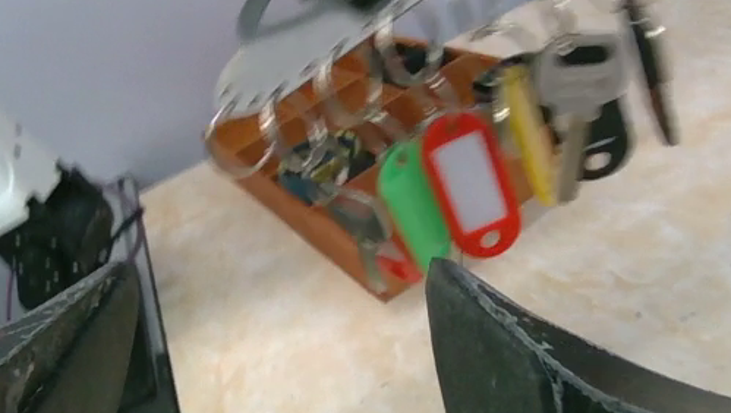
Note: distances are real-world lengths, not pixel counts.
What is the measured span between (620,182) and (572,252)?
0.086 metres

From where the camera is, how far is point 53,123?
0.721 metres

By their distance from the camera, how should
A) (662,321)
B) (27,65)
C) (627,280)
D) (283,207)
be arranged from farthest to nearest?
(27,65), (283,207), (627,280), (662,321)

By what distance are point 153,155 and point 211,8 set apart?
201 millimetres

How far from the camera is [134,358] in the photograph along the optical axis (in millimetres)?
503

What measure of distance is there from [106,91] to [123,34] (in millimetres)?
73

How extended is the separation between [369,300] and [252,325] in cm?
9.7

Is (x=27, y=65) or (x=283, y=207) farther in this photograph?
(x=27, y=65)

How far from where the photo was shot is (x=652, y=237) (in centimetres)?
45.6

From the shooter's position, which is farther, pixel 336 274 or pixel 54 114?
pixel 54 114

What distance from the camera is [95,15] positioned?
26.99 inches

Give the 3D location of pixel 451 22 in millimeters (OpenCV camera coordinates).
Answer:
(22, -48, 166)

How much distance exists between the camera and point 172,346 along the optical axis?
1.675 feet

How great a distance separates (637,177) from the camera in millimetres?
510

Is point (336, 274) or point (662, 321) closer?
point (662, 321)

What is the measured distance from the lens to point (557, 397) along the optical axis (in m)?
0.082

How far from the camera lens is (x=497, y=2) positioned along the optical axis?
169 mm

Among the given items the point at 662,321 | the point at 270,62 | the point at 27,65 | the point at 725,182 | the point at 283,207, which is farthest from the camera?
the point at 27,65

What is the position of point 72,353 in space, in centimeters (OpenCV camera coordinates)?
(-4.8, 2.4, 9.9)

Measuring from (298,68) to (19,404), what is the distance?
0.398 ft

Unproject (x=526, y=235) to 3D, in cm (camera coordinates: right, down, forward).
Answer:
(12.0, 2.1, 49.4)

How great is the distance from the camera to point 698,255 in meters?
0.432

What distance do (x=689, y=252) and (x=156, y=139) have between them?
0.598 meters
